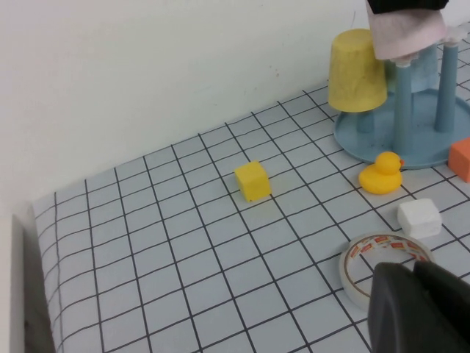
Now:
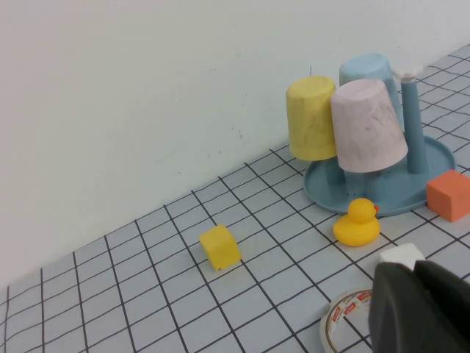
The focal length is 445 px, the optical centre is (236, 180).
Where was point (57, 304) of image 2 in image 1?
[102, 213]
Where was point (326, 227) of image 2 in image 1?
[352, 174]
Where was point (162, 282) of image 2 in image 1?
[198, 205]
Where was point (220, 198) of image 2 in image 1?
[253, 134]
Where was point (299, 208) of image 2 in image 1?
[327, 152]
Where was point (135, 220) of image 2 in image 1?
[171, 145]
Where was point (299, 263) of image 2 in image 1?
[323, 203]
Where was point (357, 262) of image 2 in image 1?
[376, 209]
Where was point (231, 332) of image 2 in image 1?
[260, 256]
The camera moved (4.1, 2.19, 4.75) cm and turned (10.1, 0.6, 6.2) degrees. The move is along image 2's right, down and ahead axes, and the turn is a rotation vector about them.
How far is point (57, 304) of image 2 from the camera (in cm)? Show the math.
Match in image 1: (102, 213)
Lens distortion: small
Without the rotation = (102, 213) rotated by (-10.1, -0.6, -6.2) degrees = (101, 309)
Disparity in x = 101 − 57 = 44 px
Pixels from centre = 101 − 236 = -135 px
Depth = (focal length × move right − pixels from centre × move ahead) ÷ disparity = (445 × 4.1 − (-135) × 4.75) ÷ 44 = (1824.5 − (-641.25)) ÷ 44 = 2465.75 ÷ 44 = 56.0 cm
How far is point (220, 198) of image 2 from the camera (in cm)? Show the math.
Match in image 1: (253, 134)
Lens distortion: small
Without the rotation = (253, 134) rotated by (-10.1, -0.6, -6.2) degrees = (247, 211)
Disparity in x = 247 − 220 = 27 px
Pixels from centre = 247 − 236 = 11 px
Depth = (focal length × move right − pixels from centre × move ahead) ÷ disparity = (445 × 4.1 − 11 × 4.75) ÷ 27 = (1824.5 − 52.25) ÷ 27 = 1772.25 ÷ 27 = 65.6 cm
